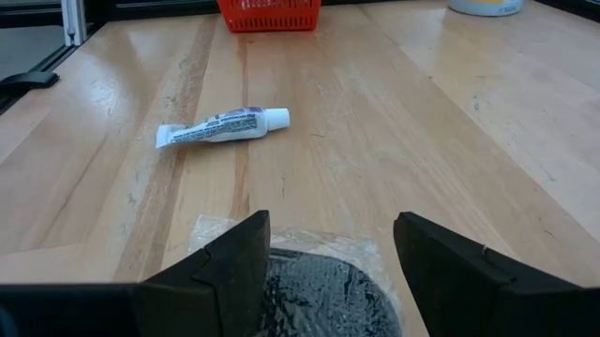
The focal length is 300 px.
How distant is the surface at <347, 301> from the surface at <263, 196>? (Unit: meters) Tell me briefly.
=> Around 0.087 m, point to point.
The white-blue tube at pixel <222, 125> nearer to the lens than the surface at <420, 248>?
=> No.
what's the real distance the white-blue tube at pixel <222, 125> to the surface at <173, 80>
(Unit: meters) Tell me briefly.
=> roughly 0.146 m
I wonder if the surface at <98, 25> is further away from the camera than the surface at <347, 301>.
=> Yes.
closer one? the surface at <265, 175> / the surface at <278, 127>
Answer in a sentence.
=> The surface at <265, 175> is nearer.
